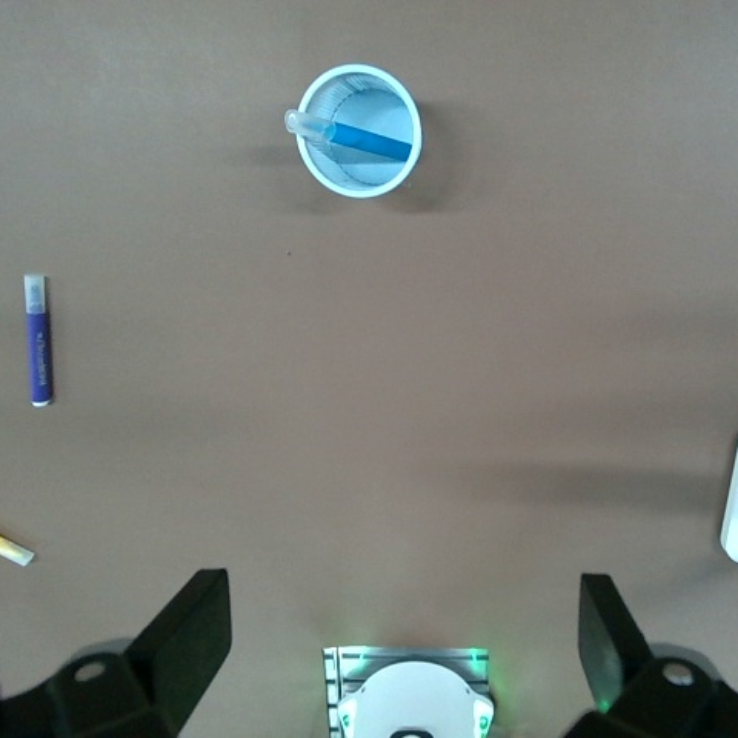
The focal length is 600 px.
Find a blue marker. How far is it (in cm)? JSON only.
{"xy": [37, 319], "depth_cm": 55.9}
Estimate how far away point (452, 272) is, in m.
0.556
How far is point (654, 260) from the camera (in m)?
0.552
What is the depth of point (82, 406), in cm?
59.8
